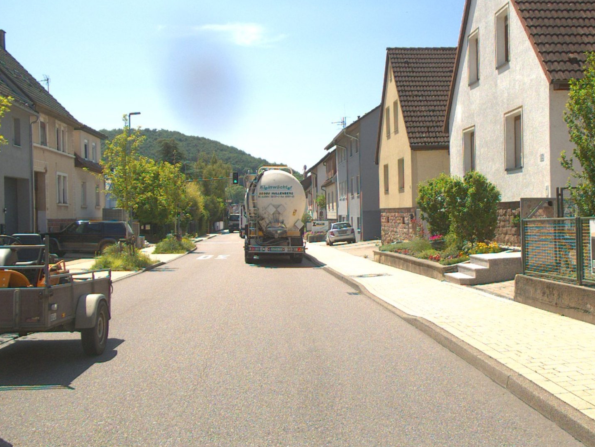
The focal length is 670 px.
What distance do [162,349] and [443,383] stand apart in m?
3.65

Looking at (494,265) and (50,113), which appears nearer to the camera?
(494,265)

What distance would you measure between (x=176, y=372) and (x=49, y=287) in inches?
68.8

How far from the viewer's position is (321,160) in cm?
7733

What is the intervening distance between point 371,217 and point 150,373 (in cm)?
3794

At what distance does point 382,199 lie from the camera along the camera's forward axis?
36886 millimetres

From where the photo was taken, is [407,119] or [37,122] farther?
[37,122]

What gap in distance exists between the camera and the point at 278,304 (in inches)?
510

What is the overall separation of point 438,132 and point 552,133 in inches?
558

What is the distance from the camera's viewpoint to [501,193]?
1665cm

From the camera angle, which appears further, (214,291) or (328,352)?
(214,291)

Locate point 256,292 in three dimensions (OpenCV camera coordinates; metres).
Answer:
(-0.94, 1.53, 15.47)

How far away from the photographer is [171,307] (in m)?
13.0

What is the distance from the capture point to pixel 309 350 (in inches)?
323

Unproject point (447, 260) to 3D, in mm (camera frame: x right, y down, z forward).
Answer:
(3607, 850, 15877)

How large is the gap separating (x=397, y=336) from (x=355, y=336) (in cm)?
59

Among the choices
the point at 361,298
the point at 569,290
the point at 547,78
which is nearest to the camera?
the point at 569,290

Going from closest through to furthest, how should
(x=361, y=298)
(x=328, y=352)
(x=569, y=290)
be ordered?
(x=328, y=352)
(x=569, y=290)
(x=361, y=298)

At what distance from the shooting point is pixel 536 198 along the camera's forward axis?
46.5 feet

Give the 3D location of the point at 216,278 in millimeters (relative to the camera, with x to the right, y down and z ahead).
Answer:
(-2446, 1567, 20235)

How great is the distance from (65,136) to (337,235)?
17.6 meters

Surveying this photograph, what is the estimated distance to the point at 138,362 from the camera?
25.0 ft

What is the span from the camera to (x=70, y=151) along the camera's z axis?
1598 inches
